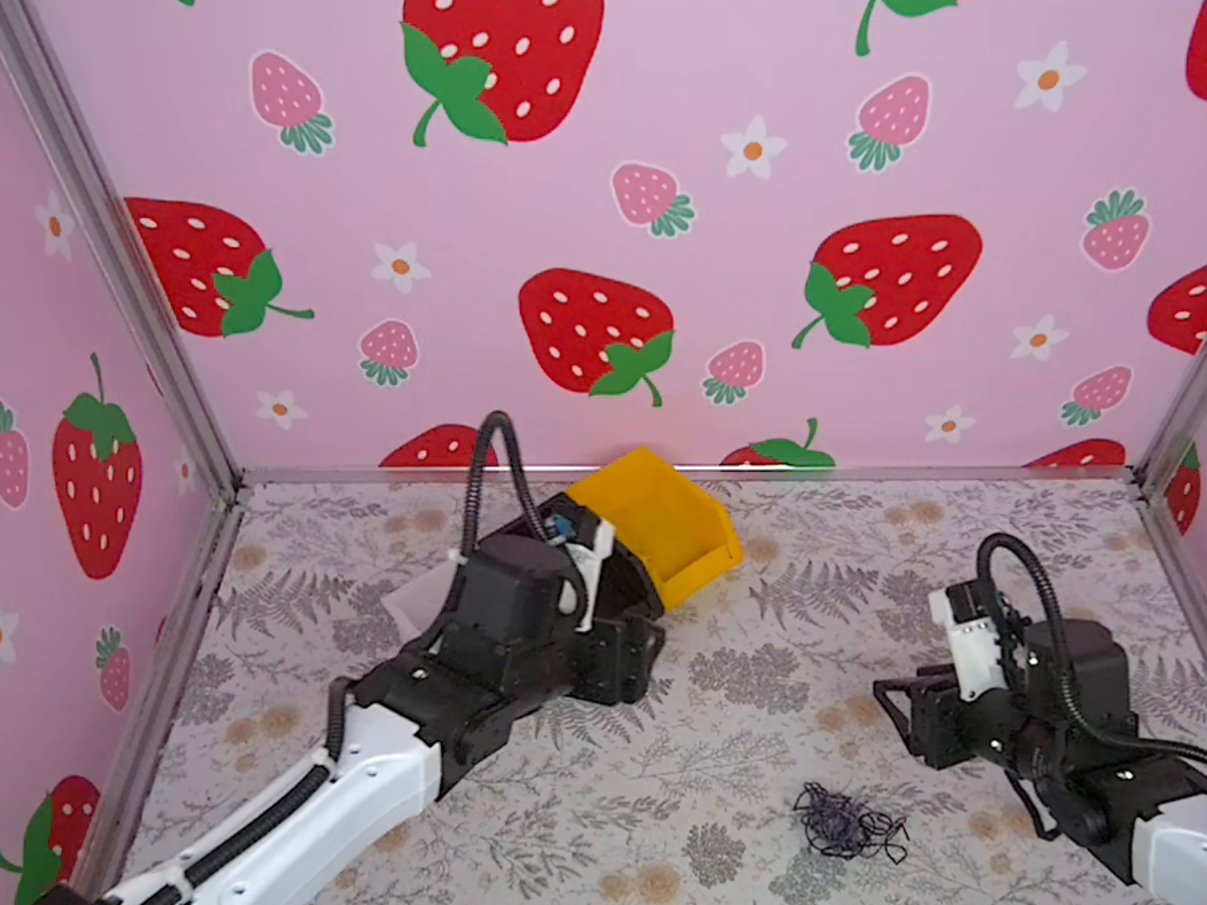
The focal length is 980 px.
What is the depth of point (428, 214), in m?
1.007
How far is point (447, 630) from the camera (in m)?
0.634
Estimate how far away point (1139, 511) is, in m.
1.214
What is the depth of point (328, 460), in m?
1.261
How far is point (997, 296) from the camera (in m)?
1.088
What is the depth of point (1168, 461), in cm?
123.2
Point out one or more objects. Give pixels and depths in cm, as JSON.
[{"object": "yellow plastic bin", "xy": [687, 535], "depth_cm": 110.4}]
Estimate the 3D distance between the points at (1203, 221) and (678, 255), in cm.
55.0
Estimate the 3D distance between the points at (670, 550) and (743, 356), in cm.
24.3
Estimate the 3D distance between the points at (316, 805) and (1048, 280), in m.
0.944
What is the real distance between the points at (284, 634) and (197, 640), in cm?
9.8
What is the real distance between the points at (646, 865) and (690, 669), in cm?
22.3
